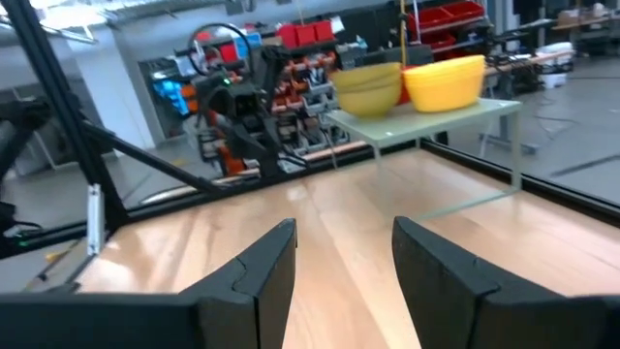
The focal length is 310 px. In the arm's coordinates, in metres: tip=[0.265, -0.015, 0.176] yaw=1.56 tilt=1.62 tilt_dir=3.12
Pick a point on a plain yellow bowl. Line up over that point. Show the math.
Plain yellow bowl: at (356, 77)
Going straight down, the gripper lands: below the image
Offset right in the image ≈ 0.067 m
Offset up in the image ≈ 0.409 m
Image right, in the arm's axes = (cos(yaw), sin(yaw)) = (cos(1.56), sin(1.56)) = (0.011, 1.000)
Image up, in the arm's axes = (-sin(yaw), cos(yaw)) = (-1.000, 0.011)
Move = offset right · image right + offset up · image up = 0.067 · (0.011, 1.000) + 0.409 · (-1.000, 0.011) = (-0.408, 0.071) m
Target = tip + move = (0.265, -0.015) + (-0.408, 0.071) = (-0.143, 0.056) m
Distance to move = √((-0.408)² + 0.071²) = 0.414 m
Lined up before moving (within 0.02 m)? 0.414 ≥ 0.02, so no
